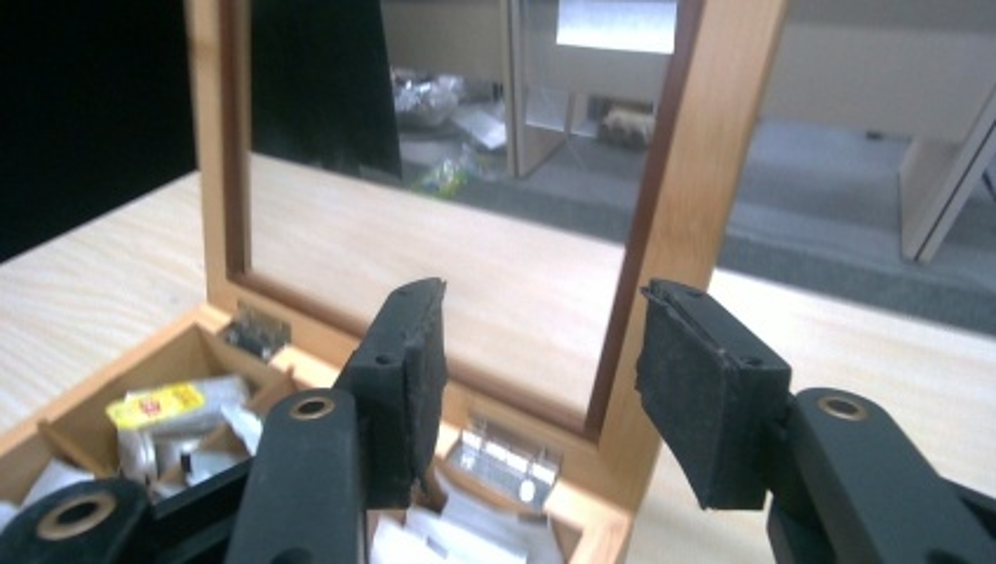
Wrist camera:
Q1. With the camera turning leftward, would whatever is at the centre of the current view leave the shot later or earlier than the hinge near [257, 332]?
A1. earlier

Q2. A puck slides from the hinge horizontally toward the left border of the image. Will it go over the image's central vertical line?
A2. no

